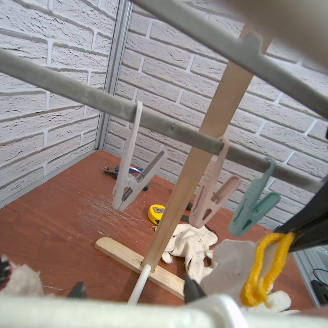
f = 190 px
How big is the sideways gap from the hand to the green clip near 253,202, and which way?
10.9 cm right.
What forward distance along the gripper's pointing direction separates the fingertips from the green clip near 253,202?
~9.0 cm.
